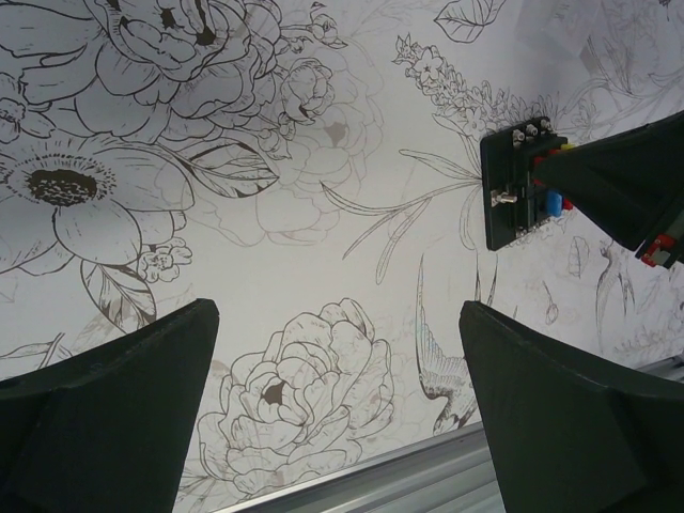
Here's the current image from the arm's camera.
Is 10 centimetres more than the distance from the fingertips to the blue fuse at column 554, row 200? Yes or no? No
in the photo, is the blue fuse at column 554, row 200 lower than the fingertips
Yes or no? No
